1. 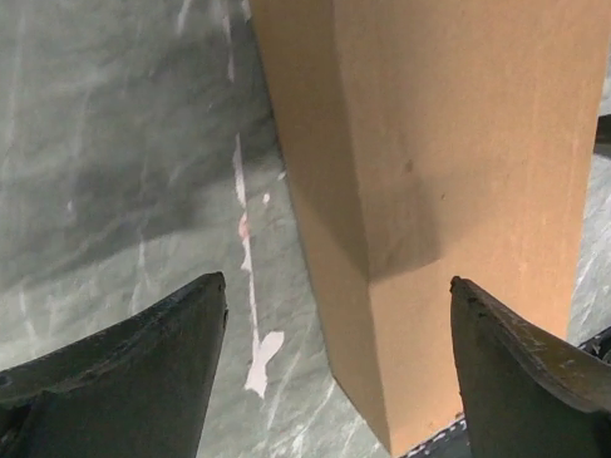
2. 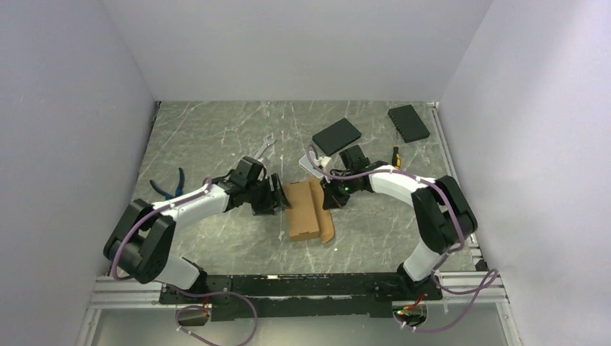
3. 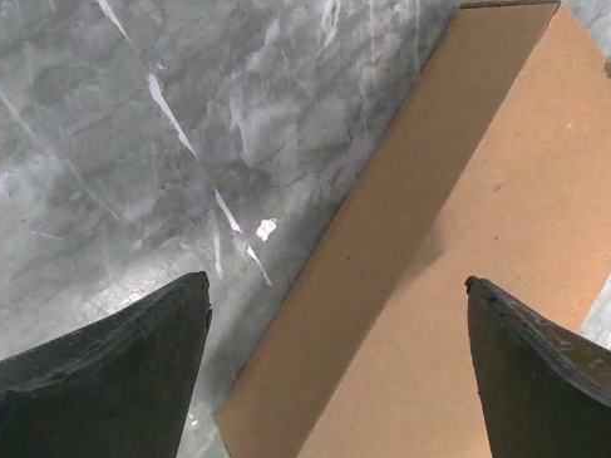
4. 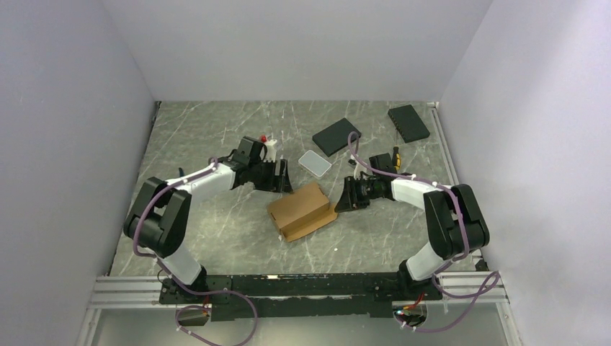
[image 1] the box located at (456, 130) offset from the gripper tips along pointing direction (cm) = 2.7
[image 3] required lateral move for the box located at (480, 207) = right
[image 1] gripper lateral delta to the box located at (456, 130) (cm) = right: 3.1
